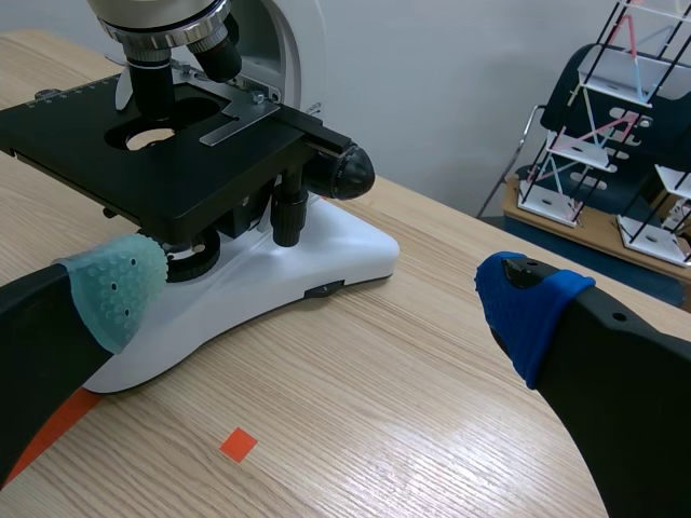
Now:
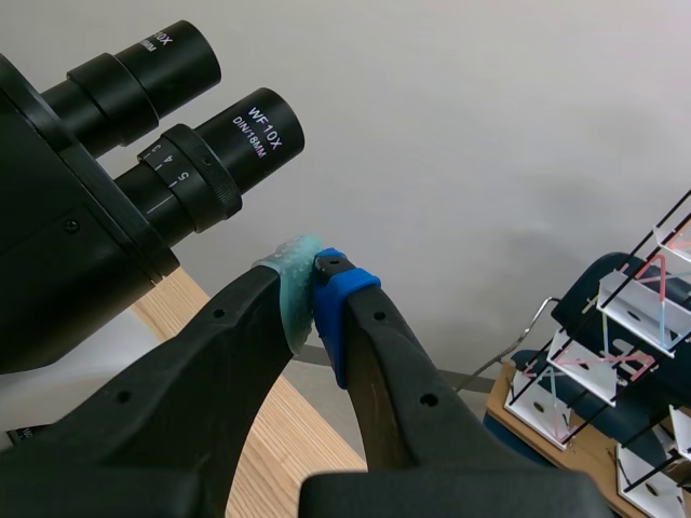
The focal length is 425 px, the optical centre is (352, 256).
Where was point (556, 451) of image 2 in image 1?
[568, 229]
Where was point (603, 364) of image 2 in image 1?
[592, 146]
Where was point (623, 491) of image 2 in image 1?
[628, 243]
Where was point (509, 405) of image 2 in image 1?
[521, 204]
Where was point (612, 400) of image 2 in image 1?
[607, 166]
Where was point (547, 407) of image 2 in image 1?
[554, 201]
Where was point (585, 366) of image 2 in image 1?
[579, 149]
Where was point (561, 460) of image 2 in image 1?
[575, 234]
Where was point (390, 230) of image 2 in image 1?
[379, 87]
